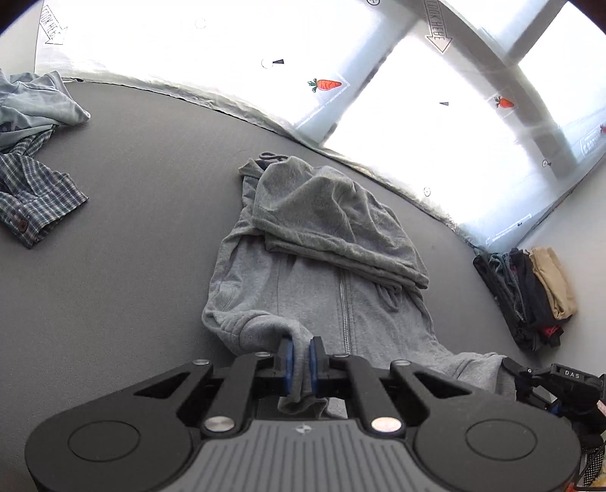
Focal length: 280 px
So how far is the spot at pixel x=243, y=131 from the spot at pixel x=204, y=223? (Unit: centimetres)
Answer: Roughly 32.6 centimetres
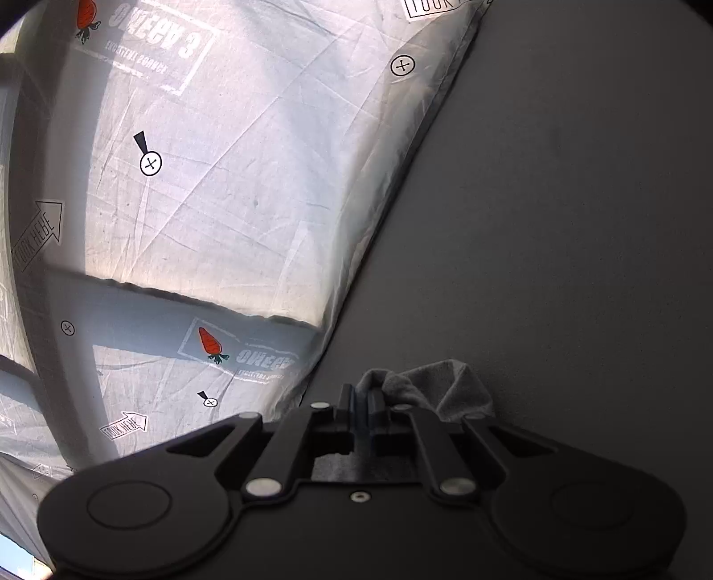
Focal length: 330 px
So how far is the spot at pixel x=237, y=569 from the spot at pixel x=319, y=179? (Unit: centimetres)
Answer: Roughly 38.0 centimetres
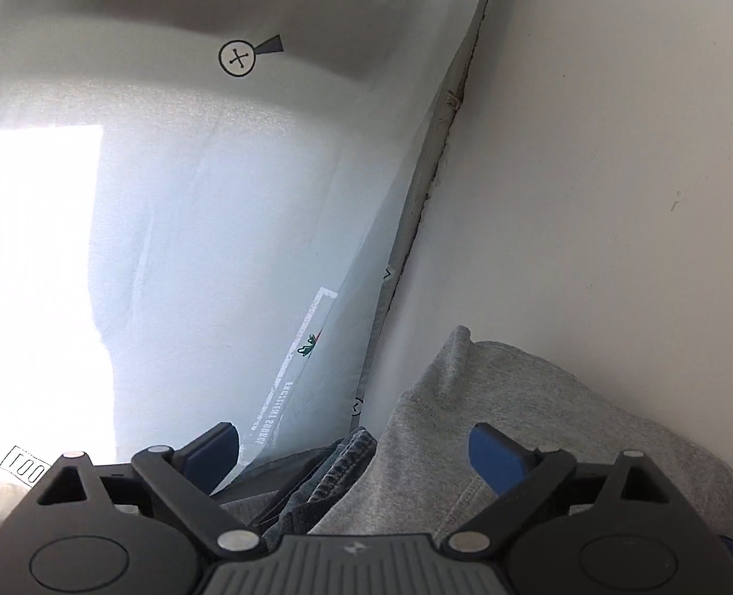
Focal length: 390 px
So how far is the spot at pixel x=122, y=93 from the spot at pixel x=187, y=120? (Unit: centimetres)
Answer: Roughly 5.1 centimetres
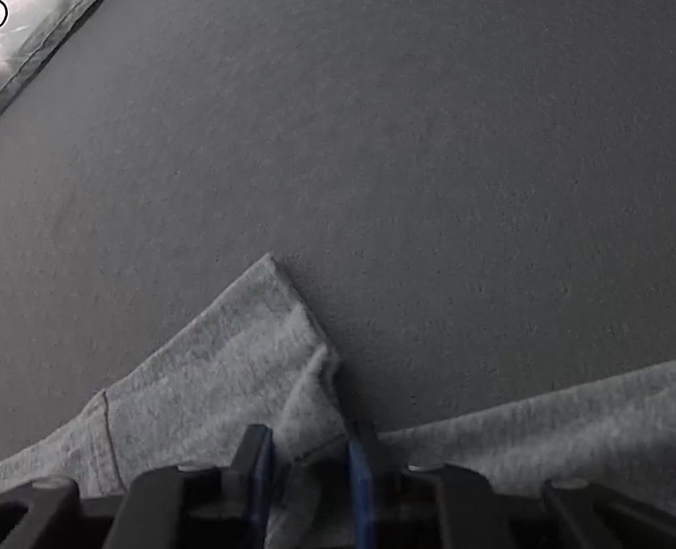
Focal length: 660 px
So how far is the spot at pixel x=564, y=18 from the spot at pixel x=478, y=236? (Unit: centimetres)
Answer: Roughly 9.2 centimetres
